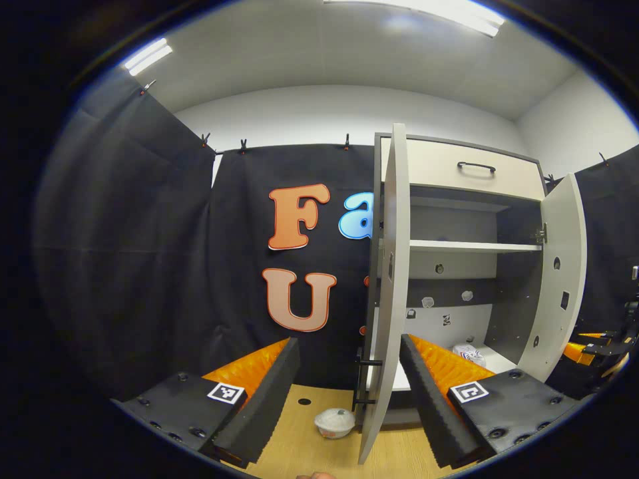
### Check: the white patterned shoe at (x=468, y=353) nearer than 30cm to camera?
nope

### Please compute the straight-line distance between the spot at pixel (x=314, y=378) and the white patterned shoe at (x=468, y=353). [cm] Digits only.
70.9

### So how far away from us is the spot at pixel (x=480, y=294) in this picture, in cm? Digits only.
63.6

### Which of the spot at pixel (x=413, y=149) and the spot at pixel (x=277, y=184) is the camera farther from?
spot at pixel (x=277, y=184)

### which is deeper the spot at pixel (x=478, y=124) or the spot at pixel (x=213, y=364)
spot at pixel (x=478, y=124)

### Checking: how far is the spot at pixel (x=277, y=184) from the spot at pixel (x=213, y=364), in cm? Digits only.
98.7

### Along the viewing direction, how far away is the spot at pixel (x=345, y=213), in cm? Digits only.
86.4

